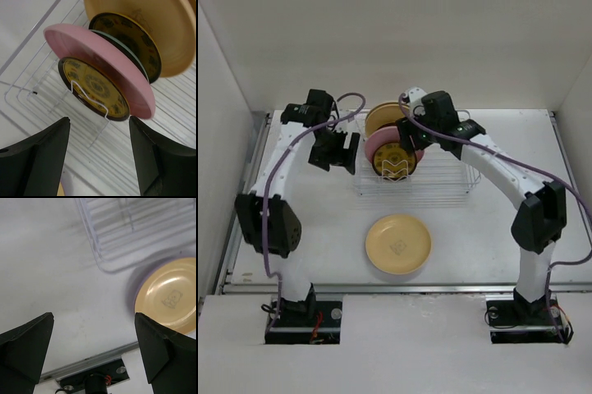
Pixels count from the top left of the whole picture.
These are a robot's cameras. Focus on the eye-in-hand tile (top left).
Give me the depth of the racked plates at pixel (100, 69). Looks like 22.1 cm.
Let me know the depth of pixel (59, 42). Approximately 24.0 cm.
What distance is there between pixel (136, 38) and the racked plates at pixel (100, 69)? approx 8.0 cm
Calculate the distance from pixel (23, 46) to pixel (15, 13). 8.5 cm
